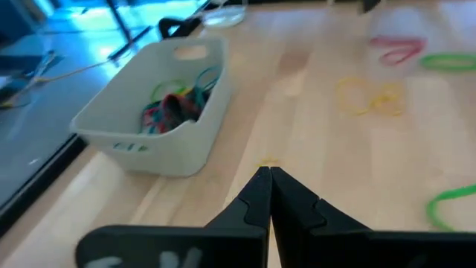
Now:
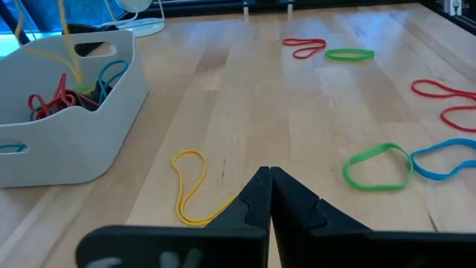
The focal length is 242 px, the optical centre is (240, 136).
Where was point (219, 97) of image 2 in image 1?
[300, 104]
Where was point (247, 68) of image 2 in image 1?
[329, 71]
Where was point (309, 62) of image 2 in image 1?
[401, 68]
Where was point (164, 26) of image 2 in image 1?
[246, 15]
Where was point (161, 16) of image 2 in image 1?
[243, 5]
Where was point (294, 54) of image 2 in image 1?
[384, 58]
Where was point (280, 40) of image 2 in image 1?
[367, 37]
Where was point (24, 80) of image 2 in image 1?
[137, 80]
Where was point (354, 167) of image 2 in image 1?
[442, 204]
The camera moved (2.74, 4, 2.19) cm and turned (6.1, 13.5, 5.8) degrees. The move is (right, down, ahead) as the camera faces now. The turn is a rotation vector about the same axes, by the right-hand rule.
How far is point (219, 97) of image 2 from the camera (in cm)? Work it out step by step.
Same point in image 1: (300, 104)
Lens distortion: small
Corrected for the turn = (300, 104) rotated by (-6.1, -13.5, -5.8) degrees = (239, 128)
Parallax in y = 128 - 97 = 31 px
Pixels from centre = 128 - 136 = -8 px
Depth = (focal length * move down - pixels from centre * move ahead) / parallax = (242 * 4 - (-8) * 2.19) / 31 = (968 - (-17.52)) / 31 = 985.52 / 31 = 31.8 cm
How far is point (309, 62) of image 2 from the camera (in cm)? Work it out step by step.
Same point in image 1: (401, 68)
Lens distortion: small
Corrected for the turn = (401, 68) rotated by (-6.1, -13.5, -5.8) degrees = (321, 90)
Parallax in y = 90 - 62 = 28 px
Pixels from centre = 90 - 136 = -46 px
Depth = (focal length * move down - pixels from centre * move ahead) / parallax = (242 * 4 - (-46) * 2.19) / 28 = (968 - (-100.74)) / 28 = 1068.74 / 28 = 38.2 cm
